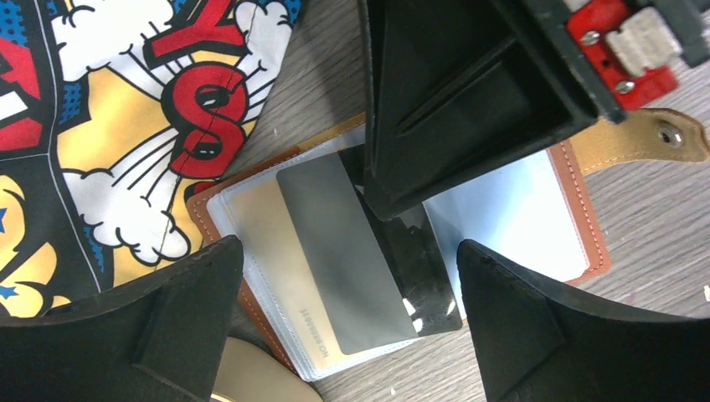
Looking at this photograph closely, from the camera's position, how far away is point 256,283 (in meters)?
0.15

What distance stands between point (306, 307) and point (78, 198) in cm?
10.2

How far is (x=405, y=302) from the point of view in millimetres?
151

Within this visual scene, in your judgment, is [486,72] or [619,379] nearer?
[619,379]

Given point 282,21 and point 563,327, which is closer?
point 563,327

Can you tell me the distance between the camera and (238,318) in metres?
0.17

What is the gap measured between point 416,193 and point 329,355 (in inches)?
3.38

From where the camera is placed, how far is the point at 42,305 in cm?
15.3

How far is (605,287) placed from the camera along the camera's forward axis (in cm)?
17.1

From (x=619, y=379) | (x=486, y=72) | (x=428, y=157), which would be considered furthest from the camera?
(x=428, y=157)

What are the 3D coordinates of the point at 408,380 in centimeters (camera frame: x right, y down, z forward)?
(2.7, 9.1, 18.4)

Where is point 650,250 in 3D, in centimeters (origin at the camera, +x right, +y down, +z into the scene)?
(13.8, 2.2, 16.6)

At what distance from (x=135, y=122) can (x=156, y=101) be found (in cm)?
1.2

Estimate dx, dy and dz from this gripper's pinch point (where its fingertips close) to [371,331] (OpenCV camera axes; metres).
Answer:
(0.010, 0.037, 0.005)

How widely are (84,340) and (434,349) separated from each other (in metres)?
0.15

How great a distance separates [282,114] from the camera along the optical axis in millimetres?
154

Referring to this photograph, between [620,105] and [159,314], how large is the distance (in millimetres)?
106

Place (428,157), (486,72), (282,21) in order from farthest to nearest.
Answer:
(282,21), (428,157), (486,72)

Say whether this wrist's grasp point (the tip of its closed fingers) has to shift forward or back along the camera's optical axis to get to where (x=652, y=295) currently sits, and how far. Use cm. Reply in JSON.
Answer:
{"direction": "forward", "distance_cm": 2.2}

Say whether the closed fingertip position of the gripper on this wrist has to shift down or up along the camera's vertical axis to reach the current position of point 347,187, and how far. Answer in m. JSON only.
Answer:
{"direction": "up", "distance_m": 0.024}

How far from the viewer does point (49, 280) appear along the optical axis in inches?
5.92

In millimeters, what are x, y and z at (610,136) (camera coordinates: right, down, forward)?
(100, -26, 140)

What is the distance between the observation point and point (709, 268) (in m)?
0.17

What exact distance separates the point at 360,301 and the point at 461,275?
0.04m

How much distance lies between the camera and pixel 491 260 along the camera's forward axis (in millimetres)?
114

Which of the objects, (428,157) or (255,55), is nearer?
(428,157)

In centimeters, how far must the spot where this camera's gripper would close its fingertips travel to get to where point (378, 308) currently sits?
2.9
